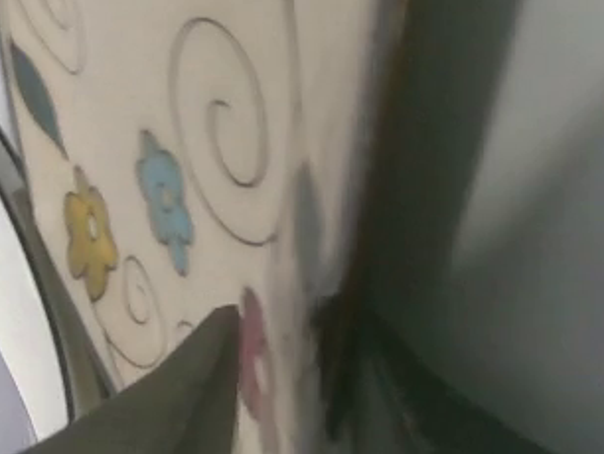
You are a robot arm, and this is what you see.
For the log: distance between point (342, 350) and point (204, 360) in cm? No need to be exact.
3 cm

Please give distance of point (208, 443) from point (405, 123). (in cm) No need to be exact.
6 cm

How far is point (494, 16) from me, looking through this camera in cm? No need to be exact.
10 cm

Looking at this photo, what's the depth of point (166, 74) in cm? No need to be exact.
18 cm

